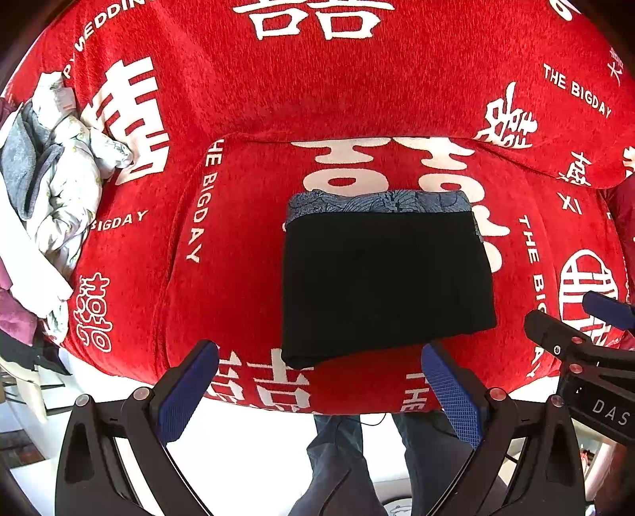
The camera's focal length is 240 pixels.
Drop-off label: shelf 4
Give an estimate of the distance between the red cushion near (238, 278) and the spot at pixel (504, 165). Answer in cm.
~62.5 centimetres.
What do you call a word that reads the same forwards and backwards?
It's called a palindrome.
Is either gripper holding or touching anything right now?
No, the jaws are open with nothing between them.
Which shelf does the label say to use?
Shelf 4
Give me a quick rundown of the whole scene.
A folded black garment lies on a red surface printed with white characters and English wedding phrases. A pile of crumpled clothes sits on the left, and two black grippers with blue pads reach in from the bottom and right. Someone's legs in dark trousers are visible below the edge of the red surface.
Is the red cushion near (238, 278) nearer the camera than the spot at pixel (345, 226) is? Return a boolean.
False
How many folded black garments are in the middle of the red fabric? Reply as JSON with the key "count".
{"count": 1}
